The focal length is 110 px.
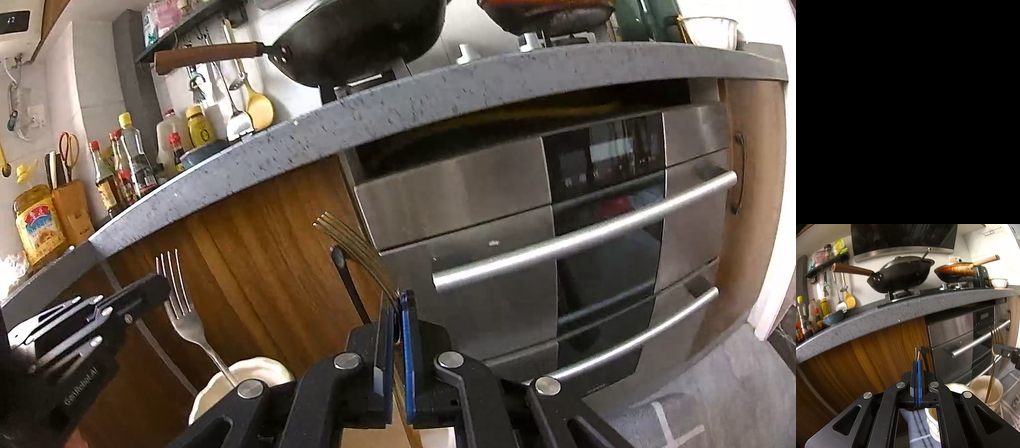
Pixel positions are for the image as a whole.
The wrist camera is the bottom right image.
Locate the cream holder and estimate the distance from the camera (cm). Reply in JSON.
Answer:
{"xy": [985, 386], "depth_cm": 16.5}

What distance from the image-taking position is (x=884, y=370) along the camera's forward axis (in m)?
0.302

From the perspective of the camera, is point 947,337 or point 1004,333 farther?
point 1004,333

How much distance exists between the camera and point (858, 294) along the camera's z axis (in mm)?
695

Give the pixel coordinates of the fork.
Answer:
(916, 355)

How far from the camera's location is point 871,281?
0.432m

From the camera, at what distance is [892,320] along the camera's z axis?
0.792 feet

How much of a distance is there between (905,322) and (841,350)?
0.631 feet

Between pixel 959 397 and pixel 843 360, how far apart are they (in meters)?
0.292

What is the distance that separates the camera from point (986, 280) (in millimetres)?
723

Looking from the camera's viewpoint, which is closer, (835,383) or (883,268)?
(835,383)

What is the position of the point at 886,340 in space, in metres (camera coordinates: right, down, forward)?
(-0.059, 0.012, 0.278)

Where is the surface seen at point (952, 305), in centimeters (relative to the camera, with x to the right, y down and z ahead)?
(12.5, -8.7, 27.6)

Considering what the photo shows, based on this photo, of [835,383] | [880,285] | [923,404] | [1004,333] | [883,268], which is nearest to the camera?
[923,404]

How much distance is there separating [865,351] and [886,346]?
0.060 meters

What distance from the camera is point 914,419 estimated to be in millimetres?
236

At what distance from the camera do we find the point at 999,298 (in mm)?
463

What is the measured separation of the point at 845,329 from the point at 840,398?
0.270 metres

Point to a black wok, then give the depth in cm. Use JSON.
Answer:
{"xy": [900, 274], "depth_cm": 39.3}

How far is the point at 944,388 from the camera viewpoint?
0.233 ft

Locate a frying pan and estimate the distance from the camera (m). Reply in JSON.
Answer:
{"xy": [957, 270], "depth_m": 0.483}
